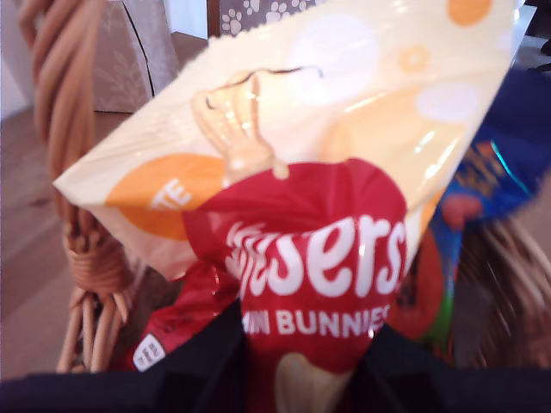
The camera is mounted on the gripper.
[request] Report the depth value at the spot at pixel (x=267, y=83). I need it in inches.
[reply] About 4 in.
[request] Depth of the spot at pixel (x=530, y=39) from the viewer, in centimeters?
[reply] About 201 cm.
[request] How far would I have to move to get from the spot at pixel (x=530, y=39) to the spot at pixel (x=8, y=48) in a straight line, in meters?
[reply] About 2.35 m.
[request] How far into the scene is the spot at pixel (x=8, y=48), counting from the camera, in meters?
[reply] About 0.42 m.
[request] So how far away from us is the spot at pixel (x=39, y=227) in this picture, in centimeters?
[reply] About 33 cm.
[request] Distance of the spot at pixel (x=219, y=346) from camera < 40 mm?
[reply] No.
